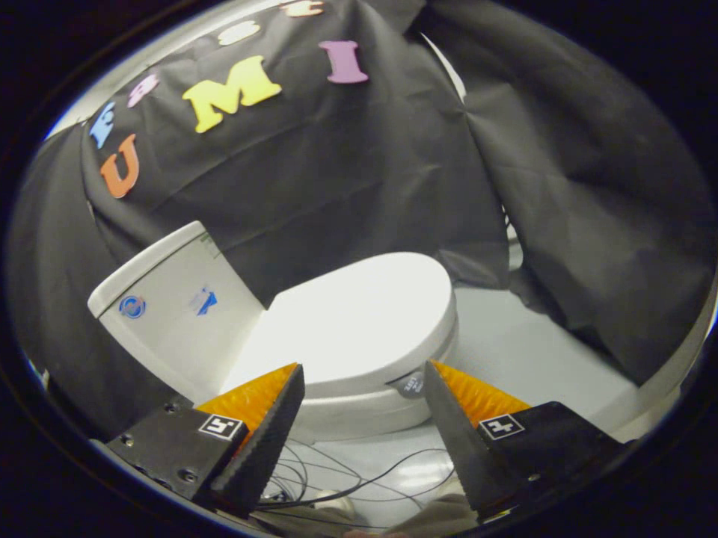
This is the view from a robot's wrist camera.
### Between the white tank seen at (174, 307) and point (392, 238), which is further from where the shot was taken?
Point (392, 238)

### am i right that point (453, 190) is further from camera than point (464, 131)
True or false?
True

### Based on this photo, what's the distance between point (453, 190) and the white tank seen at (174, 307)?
110.4 cm

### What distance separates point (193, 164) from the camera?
80.1 cm

